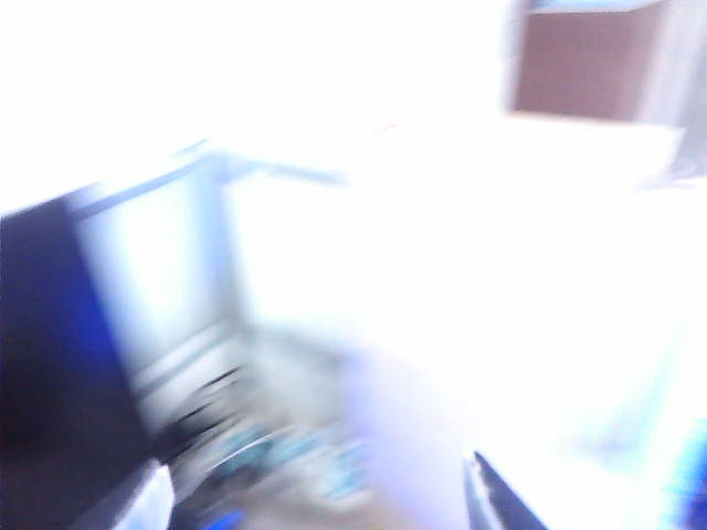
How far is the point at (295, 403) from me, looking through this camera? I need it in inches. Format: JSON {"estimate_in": 30.1}
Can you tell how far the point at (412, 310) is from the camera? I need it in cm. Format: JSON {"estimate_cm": 43.2}
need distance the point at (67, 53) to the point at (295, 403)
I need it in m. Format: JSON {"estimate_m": 0.533}
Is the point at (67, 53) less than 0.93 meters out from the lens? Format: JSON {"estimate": true}
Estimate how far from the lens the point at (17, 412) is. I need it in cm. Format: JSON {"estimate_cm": 41.9}
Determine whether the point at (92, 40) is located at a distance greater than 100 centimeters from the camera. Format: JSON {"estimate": false}
